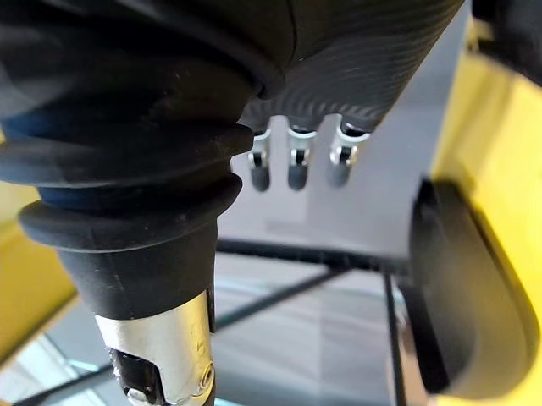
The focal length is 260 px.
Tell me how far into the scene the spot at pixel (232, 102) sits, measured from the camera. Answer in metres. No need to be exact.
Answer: 0.06 meters
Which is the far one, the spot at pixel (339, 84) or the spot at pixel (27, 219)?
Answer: the spot at pixel (339, 84)
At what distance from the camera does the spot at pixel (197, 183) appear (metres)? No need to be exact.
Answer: 0.06 meters
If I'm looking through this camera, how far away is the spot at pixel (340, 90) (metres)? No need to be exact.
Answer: 0.09 meters
